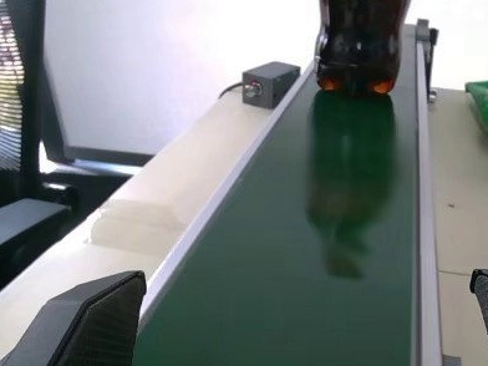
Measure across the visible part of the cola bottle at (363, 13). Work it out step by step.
Physical span ≈ 5.4 cm
Edges: (320, 11), (404, 16)
Span in the image = sqrt((404 - 320)^2 + (16 - 11)^2) = 84 px
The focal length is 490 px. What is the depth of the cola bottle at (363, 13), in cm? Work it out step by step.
Depth = focal length * physical span / span in the image = 490 * 5.4 / 84 = 31.5 cm
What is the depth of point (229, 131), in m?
0.492
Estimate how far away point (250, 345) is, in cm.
13.8
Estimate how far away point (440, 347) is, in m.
0.138
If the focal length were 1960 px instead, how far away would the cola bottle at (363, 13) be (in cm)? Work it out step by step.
Depth = focal length * physical span / span in the image = 1960 * 5.4 / 84 = 126.0 cm
